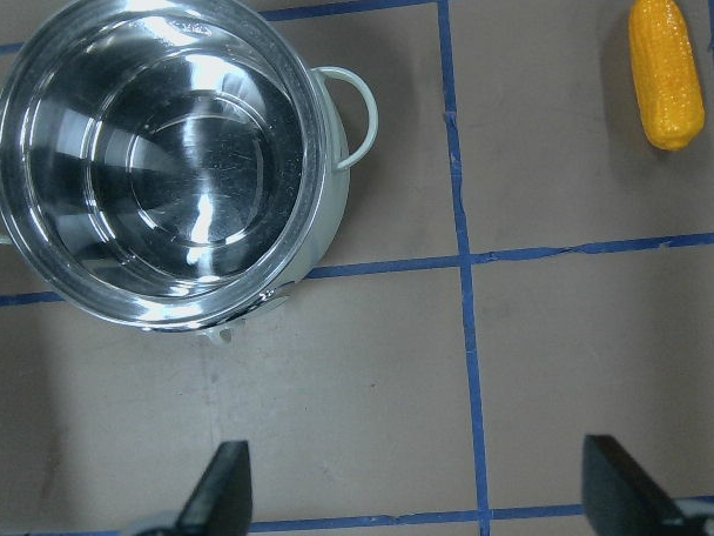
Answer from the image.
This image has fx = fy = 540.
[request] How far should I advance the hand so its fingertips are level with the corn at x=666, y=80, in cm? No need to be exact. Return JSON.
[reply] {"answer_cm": 30}
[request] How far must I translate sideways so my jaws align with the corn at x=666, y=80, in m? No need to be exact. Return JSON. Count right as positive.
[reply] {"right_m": 0.23}
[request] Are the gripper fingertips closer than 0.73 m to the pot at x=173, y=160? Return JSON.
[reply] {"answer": true}
